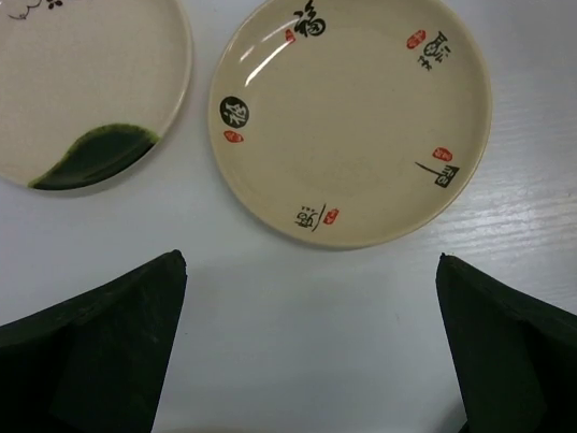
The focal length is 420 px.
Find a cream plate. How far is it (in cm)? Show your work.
Location: (350, 104)
Endpoints: (210, 110), (490, 110)
Size in pixels = 490 - 210 = 280 px
Physical size ≈ 15.3 cm
Depth = focal length × physical size / size in pixels = 420 × 15.3 / 280 = 22.9 cm
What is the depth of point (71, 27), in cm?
26.4
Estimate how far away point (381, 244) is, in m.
0.229
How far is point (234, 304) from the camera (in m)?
0.235
